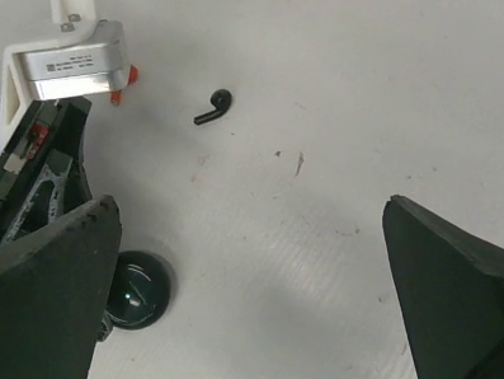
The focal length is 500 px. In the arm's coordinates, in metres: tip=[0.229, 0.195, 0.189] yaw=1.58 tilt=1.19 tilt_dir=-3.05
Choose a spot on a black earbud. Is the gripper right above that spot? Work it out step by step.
Black earbud: at (222, 98)
Where the gripper would land: (306, 256)
Gap right in the image ≈ -0.055 m
Gap up in the image ≈ 0.108 m
Image right, in the arm's axes = (cos(yaw), sin(yaw)) = (cos(1.58), sin(1.58)) = (-0.009, 1.000)
Image up, in the arm's axes = (-sin(yaw), cos(yaw)) = (-1.000, -0.009)
Move = gap right × image right + gap up × image up = -0.055 × (-0.009, 1.000) + 0.108 × (-1.000, -0.009) = (-0.108, -0.056) m
Target = tip + move = (0.229, 0.195) + (-0.108, -0.056) = (0.121, 0.139) m
Distance to move = √((-0.108)² + (-0.056)²) = 0.122 m
Lined up (within 0.02 m)? 0.122 ≥ 0.02, so no
